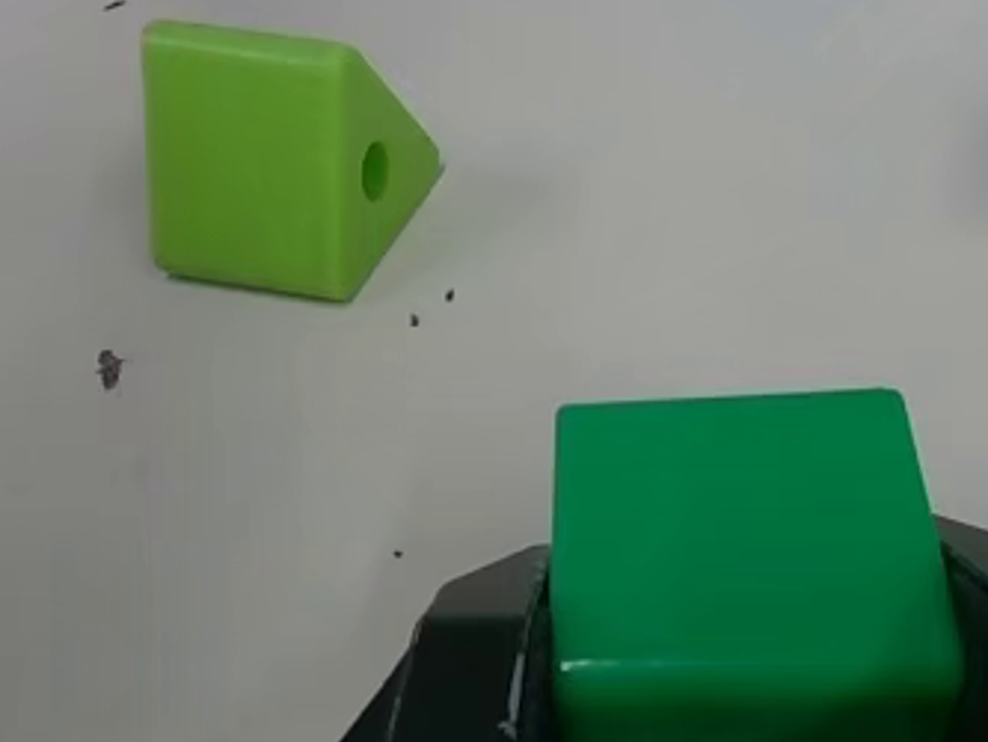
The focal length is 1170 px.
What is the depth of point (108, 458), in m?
0.131
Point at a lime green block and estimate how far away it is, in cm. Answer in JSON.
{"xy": [755, 627], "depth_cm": 7.9}
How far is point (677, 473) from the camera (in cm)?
8.9
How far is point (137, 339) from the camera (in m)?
0.144
